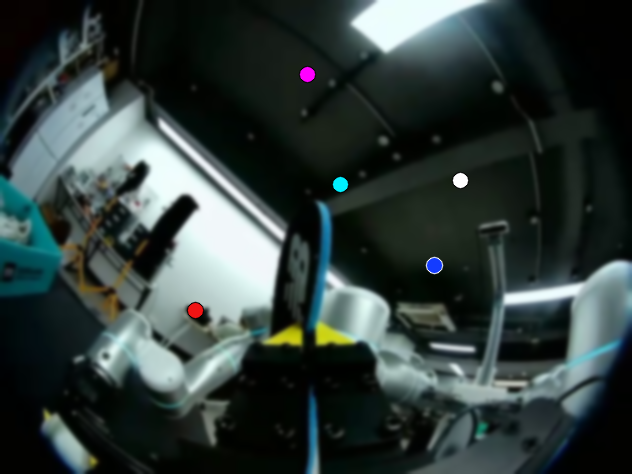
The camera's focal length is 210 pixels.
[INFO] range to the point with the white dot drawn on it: 1.80 meters
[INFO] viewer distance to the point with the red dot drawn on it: 2.21 meters
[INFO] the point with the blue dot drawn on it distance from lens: 3.01 meters
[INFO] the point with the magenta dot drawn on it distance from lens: 1.78 meters
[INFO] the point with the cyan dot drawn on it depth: 2.88 meters
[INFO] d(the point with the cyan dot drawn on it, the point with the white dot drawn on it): 1.64 meters
